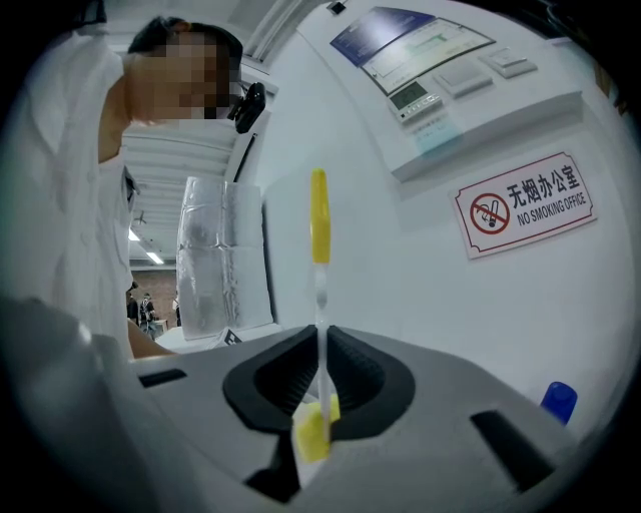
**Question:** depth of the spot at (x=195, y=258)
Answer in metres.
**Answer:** approx. 0.477 m

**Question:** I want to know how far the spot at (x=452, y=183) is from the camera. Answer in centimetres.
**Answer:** approx. 19.8 cm

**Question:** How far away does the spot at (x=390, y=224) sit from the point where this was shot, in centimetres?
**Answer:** approx. 28.9 cm

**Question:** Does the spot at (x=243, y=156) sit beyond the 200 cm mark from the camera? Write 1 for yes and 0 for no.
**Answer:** 0

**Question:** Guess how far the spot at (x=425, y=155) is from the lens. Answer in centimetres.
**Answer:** approx. 19.7 cm

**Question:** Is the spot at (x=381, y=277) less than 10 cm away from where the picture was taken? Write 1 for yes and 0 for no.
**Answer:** 0

